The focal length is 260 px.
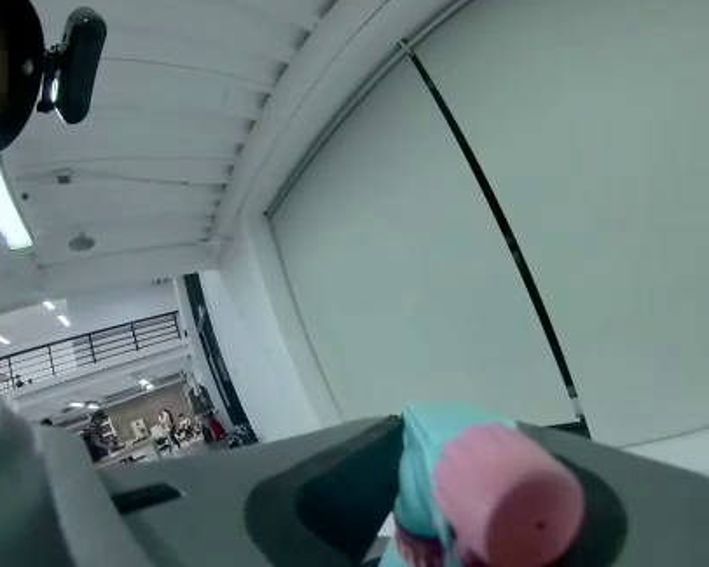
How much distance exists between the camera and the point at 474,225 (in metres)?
1.054

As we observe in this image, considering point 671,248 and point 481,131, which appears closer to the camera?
point 671,248

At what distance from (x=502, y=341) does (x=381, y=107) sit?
1399 mm

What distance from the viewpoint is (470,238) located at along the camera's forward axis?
1.074 meters

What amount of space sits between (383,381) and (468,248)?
3.460ft

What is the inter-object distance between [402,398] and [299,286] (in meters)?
1.218

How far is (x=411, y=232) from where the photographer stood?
1318 millimetres

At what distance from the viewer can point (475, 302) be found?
1.104m

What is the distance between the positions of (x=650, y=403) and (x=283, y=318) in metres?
2.435

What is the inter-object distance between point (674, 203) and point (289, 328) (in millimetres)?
2500

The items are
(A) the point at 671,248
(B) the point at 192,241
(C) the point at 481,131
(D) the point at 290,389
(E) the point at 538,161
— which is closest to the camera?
(A) the point at 671,248

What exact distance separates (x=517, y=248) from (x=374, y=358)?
1139mm

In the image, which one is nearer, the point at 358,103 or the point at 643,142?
the point at 643,142

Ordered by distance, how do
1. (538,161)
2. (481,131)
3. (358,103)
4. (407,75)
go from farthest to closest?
(358,103) → (407,75) → (481,131) → (538,161)

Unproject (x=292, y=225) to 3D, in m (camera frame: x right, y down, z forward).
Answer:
(-0.509, -0.461, 2.191)

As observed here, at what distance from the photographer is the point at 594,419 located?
0.737 metres

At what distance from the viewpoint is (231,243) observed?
2809 mm

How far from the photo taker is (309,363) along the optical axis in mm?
2225

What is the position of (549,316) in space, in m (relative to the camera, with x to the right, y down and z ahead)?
(0.770, 0.136, 0.858)

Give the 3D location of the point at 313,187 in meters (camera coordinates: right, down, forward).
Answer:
(-0.312, -0.683, 1.903)

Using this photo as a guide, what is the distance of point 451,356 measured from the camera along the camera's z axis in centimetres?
125.2

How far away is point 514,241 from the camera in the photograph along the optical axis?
0.931m

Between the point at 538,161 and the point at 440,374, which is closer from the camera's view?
the point at 538,161
